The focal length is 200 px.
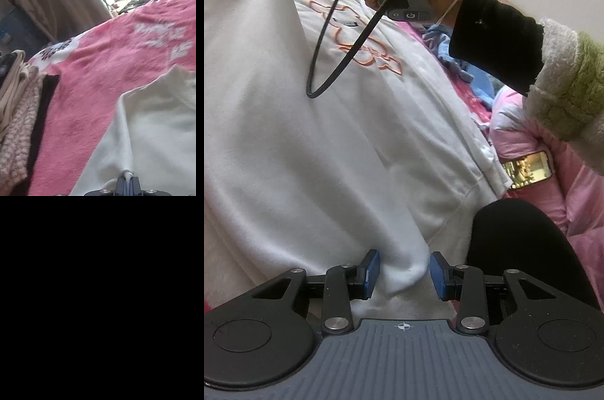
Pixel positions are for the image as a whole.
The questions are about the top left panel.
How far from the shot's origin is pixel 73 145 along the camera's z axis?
283 mm

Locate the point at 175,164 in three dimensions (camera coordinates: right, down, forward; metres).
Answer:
(0.070, 0.060, 0.172)

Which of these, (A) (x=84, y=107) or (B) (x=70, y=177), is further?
(A) (x=84, y=107)

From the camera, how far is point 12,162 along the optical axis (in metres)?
0.29

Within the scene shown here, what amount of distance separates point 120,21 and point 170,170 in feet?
1.31

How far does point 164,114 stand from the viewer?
0.22m

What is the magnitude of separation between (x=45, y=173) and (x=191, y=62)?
0.26 meters

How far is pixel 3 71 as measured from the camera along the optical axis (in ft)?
1.15

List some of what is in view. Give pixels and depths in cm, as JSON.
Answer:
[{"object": "pink blanket", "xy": [157, 42], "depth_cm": 33.1}]

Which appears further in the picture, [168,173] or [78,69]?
[78,69]

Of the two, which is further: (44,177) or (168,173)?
(44,177)

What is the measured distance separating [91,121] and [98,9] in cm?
126.6

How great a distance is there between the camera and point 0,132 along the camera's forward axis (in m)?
0.31

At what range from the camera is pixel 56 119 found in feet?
1.17

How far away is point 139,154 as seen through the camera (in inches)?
8.01

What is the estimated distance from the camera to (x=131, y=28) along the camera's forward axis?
1.377ft

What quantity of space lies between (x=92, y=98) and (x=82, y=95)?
0.097 ft

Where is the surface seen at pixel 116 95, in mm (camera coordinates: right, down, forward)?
(27, -4, 303)
